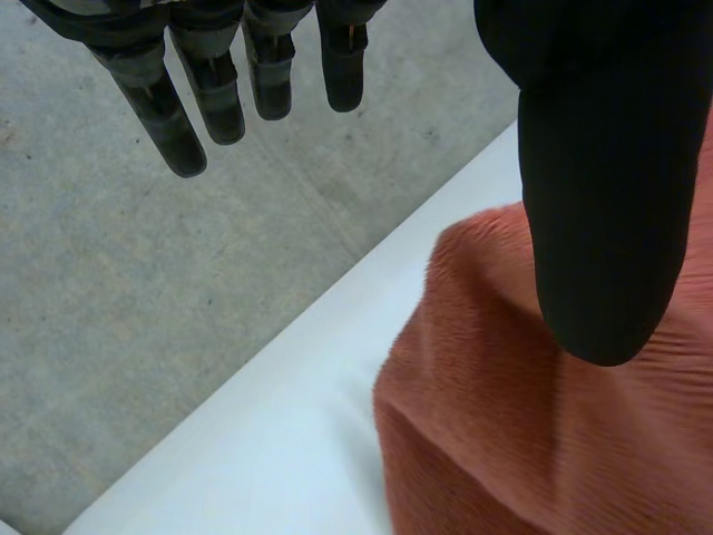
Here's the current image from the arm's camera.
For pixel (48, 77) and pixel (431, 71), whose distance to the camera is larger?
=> Pixel (431, 71).
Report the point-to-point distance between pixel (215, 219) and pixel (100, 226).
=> Approx. 141mm.
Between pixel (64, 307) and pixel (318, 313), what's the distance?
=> Approx. 321mm.
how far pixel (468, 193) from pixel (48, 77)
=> Approx. 537mm.
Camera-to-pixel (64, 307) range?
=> Approx. 548mm.
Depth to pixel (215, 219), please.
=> Approx. 598mm.
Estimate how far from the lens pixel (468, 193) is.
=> Approx. 572mm.
